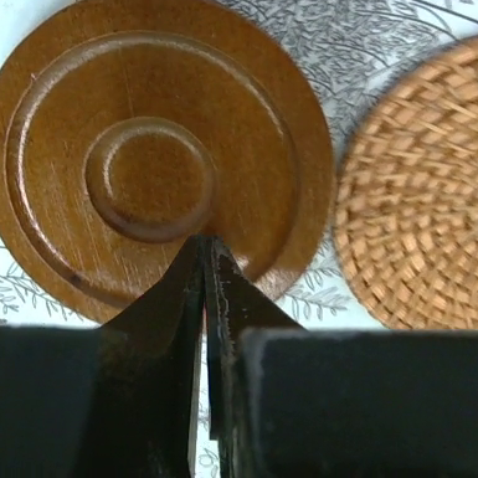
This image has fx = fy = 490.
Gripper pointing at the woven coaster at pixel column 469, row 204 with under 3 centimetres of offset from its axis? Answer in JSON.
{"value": false}
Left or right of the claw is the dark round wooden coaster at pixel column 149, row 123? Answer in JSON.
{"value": "left"}
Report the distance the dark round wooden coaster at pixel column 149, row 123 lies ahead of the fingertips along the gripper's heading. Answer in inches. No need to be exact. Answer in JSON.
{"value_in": 1}
